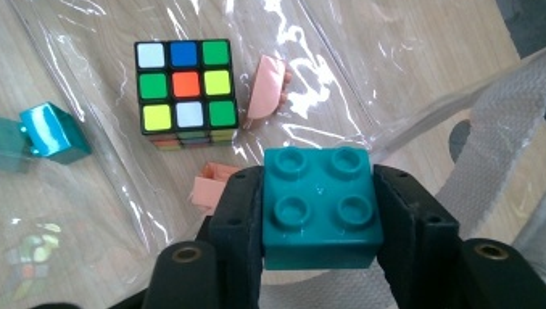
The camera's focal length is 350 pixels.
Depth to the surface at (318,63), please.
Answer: approximately 0.286 m
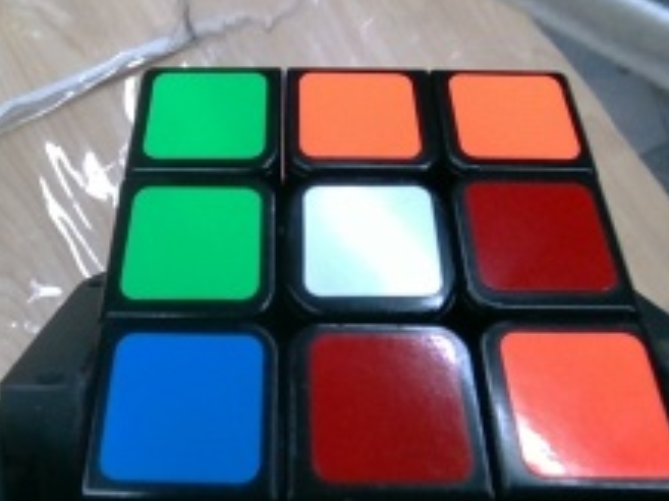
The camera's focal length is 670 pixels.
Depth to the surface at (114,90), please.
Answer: approximately 0.311 m
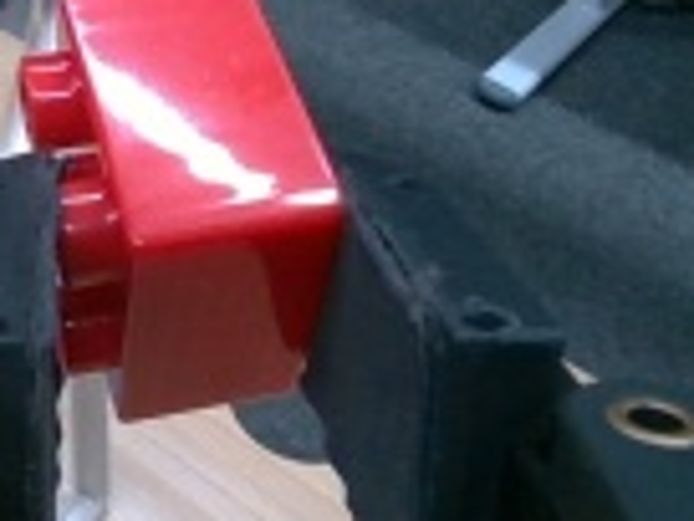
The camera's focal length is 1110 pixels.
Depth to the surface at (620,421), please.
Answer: approximately 0.074 m
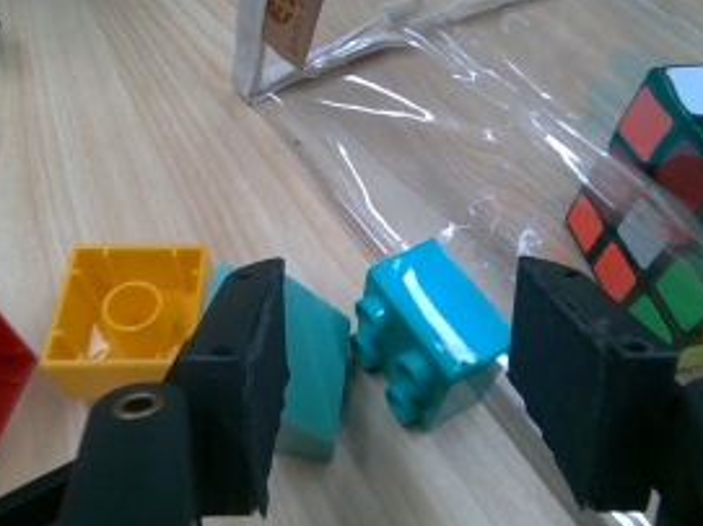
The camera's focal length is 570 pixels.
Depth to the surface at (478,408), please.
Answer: approximately 0.142 m
